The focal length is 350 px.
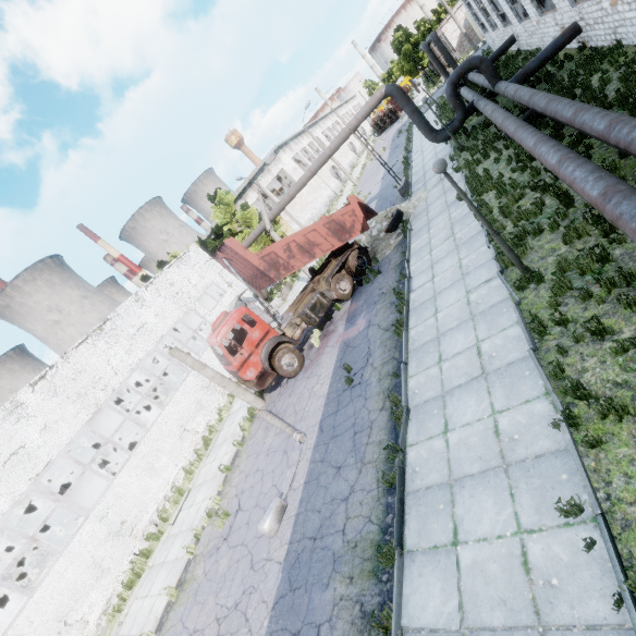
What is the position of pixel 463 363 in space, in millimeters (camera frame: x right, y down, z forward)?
(3255, 1007, 7703)

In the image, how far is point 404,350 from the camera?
966 centimetres

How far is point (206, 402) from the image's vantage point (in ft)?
66.6

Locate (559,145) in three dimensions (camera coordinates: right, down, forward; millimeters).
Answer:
(5908, -4230, 8305)

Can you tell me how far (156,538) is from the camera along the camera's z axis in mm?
14439

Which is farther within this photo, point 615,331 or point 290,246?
point 290,246

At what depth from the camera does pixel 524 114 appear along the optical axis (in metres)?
13.6

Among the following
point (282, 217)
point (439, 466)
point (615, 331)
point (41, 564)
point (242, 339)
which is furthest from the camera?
point (282, 217)

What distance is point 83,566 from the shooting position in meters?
13.5

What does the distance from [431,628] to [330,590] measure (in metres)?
2.29

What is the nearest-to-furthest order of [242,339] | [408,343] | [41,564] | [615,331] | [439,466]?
[615,331] → [439,466] → [408,343] → [242,339] → [41,564]

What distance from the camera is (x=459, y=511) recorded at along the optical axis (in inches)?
219

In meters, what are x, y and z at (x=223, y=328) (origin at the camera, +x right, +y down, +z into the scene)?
(-3.68, 0.40, 13.80)

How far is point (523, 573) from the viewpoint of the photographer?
4.39m

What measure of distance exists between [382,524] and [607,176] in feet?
25.0

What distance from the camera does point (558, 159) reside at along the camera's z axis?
25.7 feet

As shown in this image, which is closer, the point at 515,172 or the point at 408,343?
the point at 408,343

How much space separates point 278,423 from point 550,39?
2372 centimetres

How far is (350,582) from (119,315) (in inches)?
716

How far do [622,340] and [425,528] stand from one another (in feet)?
14.1

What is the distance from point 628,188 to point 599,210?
52cm

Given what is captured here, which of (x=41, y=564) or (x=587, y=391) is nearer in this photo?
(x=587, y=391)

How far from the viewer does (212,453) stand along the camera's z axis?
54.7 feet
